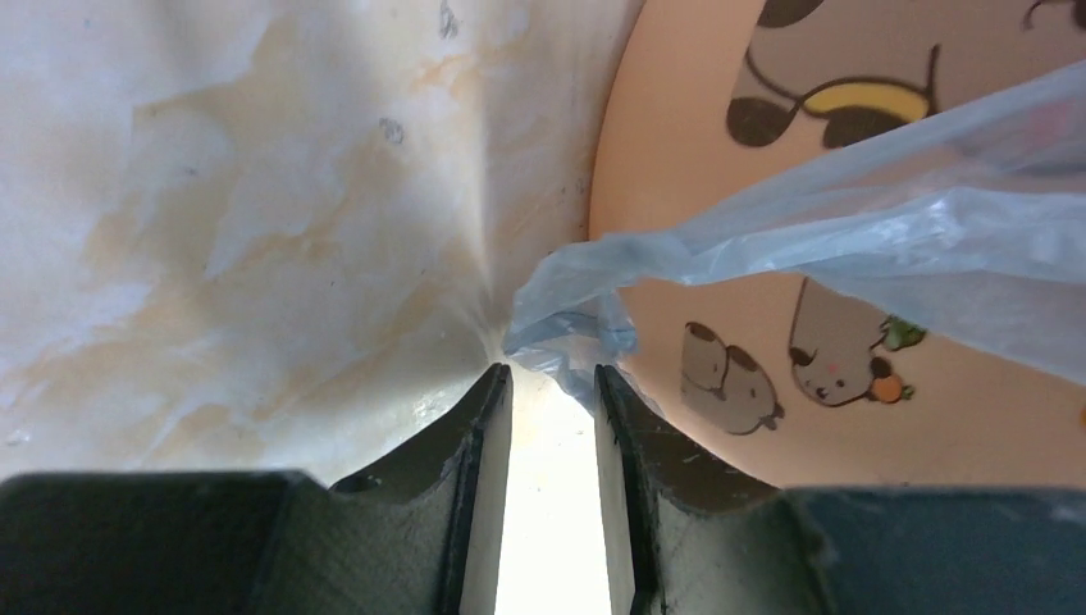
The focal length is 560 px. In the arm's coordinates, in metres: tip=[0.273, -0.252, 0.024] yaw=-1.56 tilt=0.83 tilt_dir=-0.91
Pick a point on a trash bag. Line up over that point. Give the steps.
Trash bag: at (929, 218)
Spot straight below the gripper: (551, 378)
Offset right in the picture ≈ 0.016 m
Offset up in the picture ≈ 0.056 m
Picture right, in the arm's axes = (cos(yaw), sin(yaw)) = (cos(-1.56), sin(-1.56)) = (0.011, -1.000)
Picture up, in the arm's axes = (-sin(yaw), cos(yaw)) = (1.000, 0.011)
Move = offset right × picture right + offset up × picture up = 0.016 × (0.011, -1.000) + 0.056 × (1.000, 0.011) = (0.056, -0.015) m
Goal = tip + move = (0.273, -0.252) + (0.056, -0.015) = (0.329, -0.267) m
Length of the move = √(0.056² + (-0.015)²) = 0.058 m
Lined up to begin with (within 0.02 m)? 0.058 ≥ 0.02, so no
